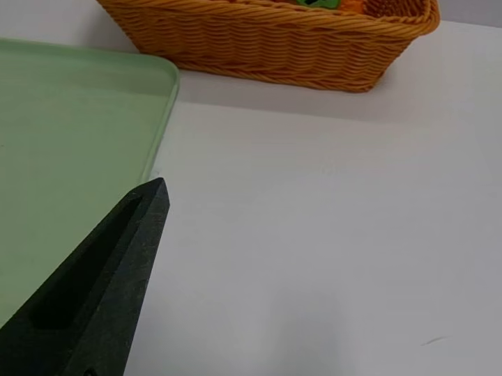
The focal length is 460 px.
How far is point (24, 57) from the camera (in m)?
0.405
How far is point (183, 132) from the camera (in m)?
0.370
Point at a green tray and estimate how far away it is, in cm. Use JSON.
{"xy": [31, 150], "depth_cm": 33.4}
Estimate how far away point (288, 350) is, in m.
0.261
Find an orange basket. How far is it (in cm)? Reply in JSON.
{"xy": [251, 37], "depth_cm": 37.3}
